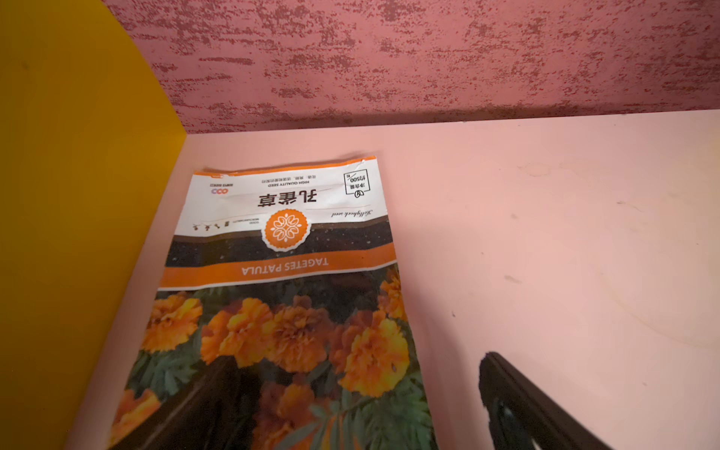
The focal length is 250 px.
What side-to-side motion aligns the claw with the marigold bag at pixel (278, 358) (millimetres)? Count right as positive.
-31
